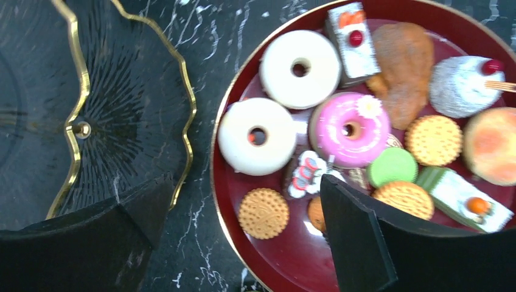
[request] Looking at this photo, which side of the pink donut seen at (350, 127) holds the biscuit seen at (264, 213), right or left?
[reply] left
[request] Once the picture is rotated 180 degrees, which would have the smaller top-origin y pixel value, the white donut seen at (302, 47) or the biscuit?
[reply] the biscuit
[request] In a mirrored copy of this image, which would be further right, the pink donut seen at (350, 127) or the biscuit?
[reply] the biscuit
